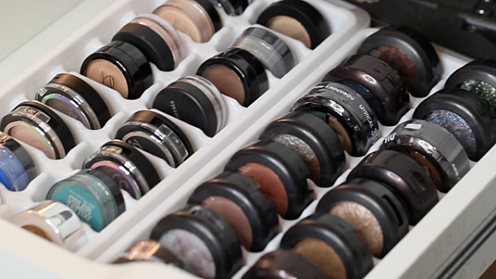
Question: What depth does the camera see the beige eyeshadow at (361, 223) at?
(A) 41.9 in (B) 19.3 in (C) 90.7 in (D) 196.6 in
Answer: (B) 19.3 in

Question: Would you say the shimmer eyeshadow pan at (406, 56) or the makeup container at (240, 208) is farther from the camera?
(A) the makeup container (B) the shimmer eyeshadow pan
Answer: (B) the shimmer eyeshadow pan

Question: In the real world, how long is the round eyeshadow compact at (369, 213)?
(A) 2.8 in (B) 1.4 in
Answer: (B) 1.4 in

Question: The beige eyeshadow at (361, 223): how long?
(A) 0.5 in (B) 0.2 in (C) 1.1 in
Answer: (C) 1.1 in

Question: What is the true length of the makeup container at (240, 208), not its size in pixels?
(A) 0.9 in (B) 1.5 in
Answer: (B) 1.5 in

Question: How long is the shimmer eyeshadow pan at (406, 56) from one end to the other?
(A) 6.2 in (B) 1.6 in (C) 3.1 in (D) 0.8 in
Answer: (B) 1.6 in

